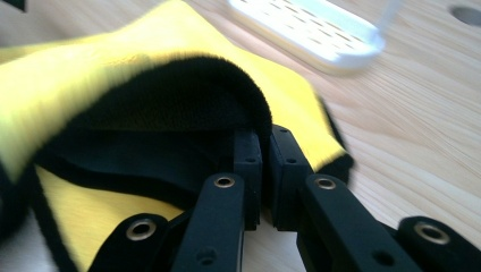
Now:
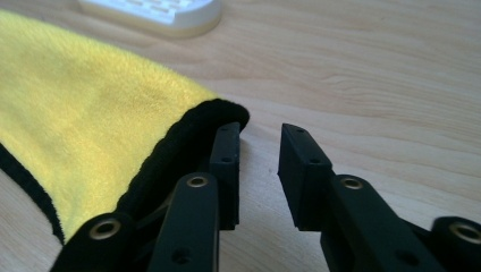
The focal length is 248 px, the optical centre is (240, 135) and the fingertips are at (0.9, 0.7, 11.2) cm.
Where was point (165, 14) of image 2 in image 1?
[318, 46]
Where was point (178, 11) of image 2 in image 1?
[339, 52]
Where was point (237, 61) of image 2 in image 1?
[390, 117]
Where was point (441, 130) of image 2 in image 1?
out of view
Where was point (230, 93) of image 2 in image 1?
[385, 150]
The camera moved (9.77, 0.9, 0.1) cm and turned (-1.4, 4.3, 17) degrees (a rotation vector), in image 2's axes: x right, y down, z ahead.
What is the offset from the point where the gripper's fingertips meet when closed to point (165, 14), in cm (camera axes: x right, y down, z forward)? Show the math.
Match in image 1: (318, 46)
Lens distortion: small
Without the rotation = (318, 46) rotated by (1.4, -4.3, -17) degrees = (269, 25)
Parallax in x = 269 - 165 = 104 px
Pixels from centre = 269 - 240 = 29 px
Depth = (focal length · move right - pixels from centre · move ahead) / parallax = (248 · 9.77 - 29 · 0.1) / 104 = (2422.96 - 2.9) / 104 = 2420.06 / 104 = 23.3 cm
Right of the camera ≈ -7.1 cm
Down from the camera ≈ -11.6 cm
Offset = (right, down, depth) - fingertips = (-7.1, -11.6, 23.3) - (0.9, 0.7, 11.2) = (-8.0, -12.3, 12.1) cm
Between the fingers? no
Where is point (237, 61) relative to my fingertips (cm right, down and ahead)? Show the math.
Match in image 1: (390, 117)
Lens distortion: small
Without the rotation = (390, 117) rotated by (1.4, -4.3, -17) degrees = (354, 73)
Parallax in x = 354 - 237 = 117 px
Pixels from centre = 354 - 240 = 114 px
Depth = (focal length · move right - pixels from centre · move ahead) / parallax = (248 · 9.77 - 114 · 0.1) / 117 = (2422.96 - 11.4) / 117 = 2411.56 / 117 = 20.6 cm
Right of the camera = (x - centre x) · depth / focal length = (237 - 240) · 20.6 / 248 = -0.2 cm
Down from the camera = (y - centre y) · depth / focal length = (61 - 135) · 20.6 / 248 = -6.1 cm
Offset = (right, down, depth) - fingertips = (-0.2, -6.1, 20.6) - (0.9, 0.7, 11.2) = (-1.1, -6.8, 9.4) cm
Between the fingers? no
